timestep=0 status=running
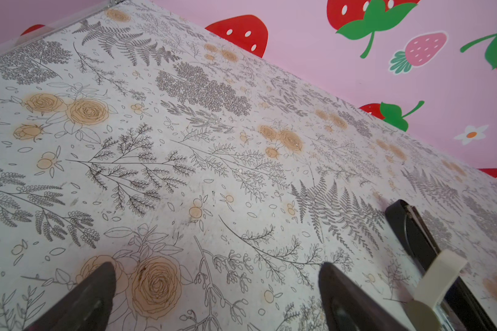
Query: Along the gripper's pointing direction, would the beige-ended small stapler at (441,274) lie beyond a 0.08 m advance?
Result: no
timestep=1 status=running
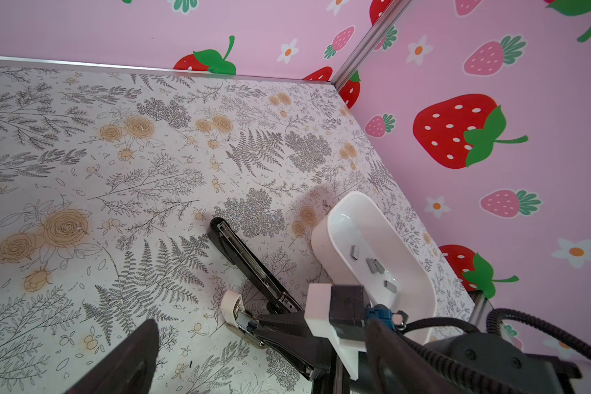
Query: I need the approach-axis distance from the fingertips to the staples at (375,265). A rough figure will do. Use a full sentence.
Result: The gripper's remaining advance to be level with the staples at (375,265) is 0.30 m.
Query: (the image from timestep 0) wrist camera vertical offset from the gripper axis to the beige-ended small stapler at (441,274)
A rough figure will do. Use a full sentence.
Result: From the hand camera's perspective, the beige-ended small stapler at (441,274) is offset from the gripper centerline by 0.09 m down.
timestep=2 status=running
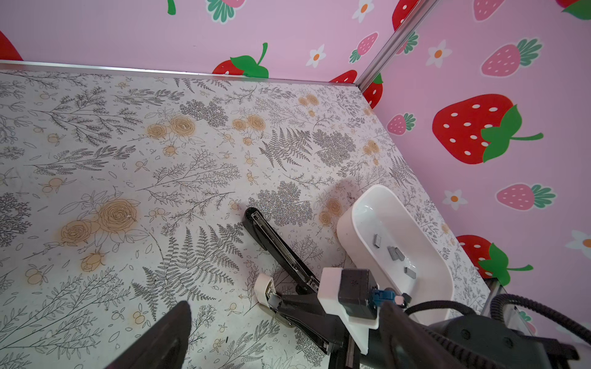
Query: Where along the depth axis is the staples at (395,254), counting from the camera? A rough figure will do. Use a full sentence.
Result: From the lens, the staples at (395,254) are about 0.46 m away.
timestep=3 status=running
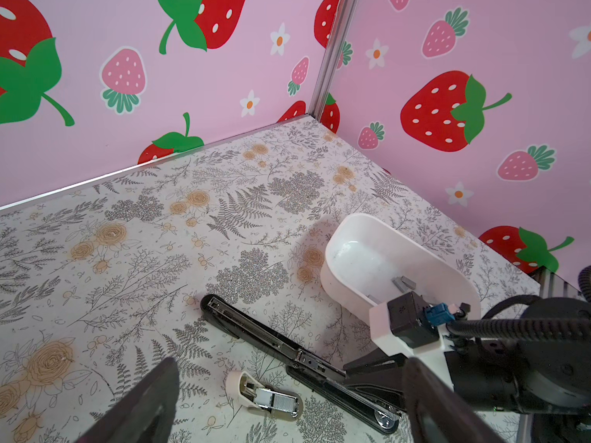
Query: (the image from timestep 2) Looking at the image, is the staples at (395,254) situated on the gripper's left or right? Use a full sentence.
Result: The side of the gripper that the staples at (395,254) is on is the right.
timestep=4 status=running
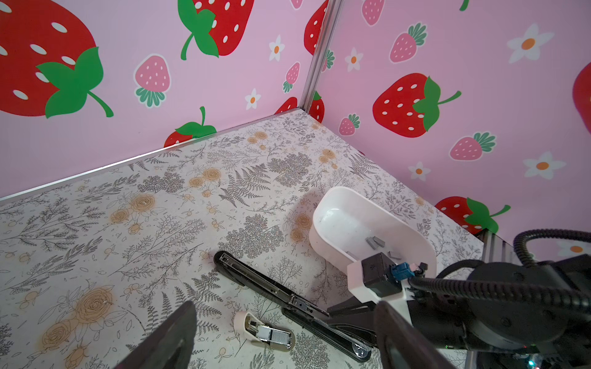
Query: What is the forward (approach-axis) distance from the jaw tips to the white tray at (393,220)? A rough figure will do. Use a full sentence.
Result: Projected onto the approach axis, the distance from the fingertips to the white tray at (393,220) comes to 0.31 m.
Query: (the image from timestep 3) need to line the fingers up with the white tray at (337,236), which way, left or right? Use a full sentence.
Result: To reach the white tray at (337,236), the hand has to go right.
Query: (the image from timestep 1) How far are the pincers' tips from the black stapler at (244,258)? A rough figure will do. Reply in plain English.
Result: Distance from the fingertips to the black stapler at (244,258): 0.23 m.
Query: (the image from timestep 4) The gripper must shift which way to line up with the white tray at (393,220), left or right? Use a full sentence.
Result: Relative to my fingers, the white tray at (393,220) is on my right.
